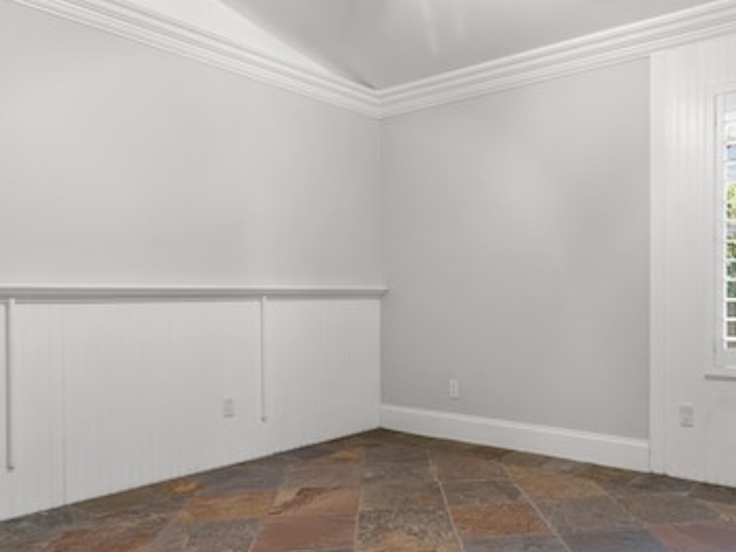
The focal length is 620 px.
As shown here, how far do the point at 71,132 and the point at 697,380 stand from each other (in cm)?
339

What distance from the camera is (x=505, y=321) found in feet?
13.1

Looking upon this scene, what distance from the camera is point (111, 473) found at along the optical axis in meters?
3.42

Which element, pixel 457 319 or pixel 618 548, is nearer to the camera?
pixel 618 548

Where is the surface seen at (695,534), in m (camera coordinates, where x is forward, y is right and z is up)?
(2.35, 1.36, -1.08)

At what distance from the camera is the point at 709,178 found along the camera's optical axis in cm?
301

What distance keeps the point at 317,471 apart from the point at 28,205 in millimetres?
1957

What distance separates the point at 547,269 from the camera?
3.76m

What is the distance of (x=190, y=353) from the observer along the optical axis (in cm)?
376

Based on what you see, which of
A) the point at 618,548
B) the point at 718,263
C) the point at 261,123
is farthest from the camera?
the point at 261,123

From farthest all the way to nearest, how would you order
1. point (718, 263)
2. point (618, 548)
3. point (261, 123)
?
point (261, 123) → point (718, 263) → point (618, 548)

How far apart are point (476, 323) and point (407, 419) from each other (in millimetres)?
928

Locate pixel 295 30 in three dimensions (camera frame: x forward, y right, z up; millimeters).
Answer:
(4154, -418, 1535)

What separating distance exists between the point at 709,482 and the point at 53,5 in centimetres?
403

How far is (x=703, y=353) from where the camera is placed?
3.00 metres

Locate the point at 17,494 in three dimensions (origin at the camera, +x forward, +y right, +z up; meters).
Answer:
(3.13, -1.55, -1.00)

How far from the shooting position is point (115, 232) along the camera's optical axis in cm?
354

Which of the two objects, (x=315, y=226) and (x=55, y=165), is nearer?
(x=55, y=165)

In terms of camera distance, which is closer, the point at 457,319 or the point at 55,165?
the point at 55,165

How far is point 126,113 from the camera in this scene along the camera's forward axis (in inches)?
141

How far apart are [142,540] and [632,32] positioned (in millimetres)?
3458

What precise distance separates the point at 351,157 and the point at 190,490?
8.08 feet

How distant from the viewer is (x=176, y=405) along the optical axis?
3.68m
